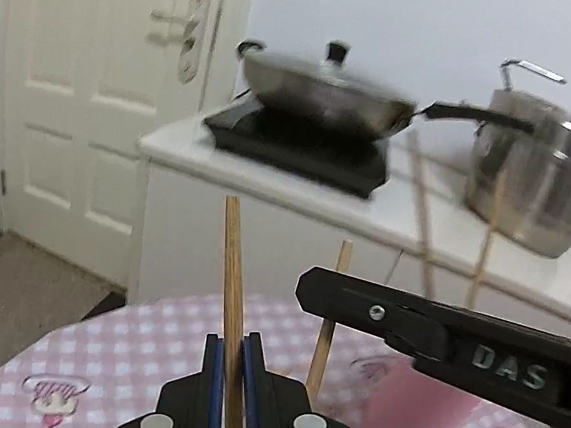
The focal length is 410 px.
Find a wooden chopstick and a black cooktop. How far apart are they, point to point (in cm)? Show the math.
Wooden chopstick: at (235, 377), depth ≈ 11.1 cm
Black cooktop: at (287, 141), depth ≈ 58.5 cm
Difference across the image ≈ 20.2 cm
Depth difference = 58.5 − 11.1 = 47.4 cm
Distance = √(difference across the image² + depth difference²) = √(20.2² + 47.4²) = 51.5 cm
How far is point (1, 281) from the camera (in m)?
1.32
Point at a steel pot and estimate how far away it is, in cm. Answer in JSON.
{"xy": [327, 94], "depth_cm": 55.2}
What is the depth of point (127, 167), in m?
1.21
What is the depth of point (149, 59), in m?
1.02
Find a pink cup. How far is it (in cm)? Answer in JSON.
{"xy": [412, 409], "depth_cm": 26.8}
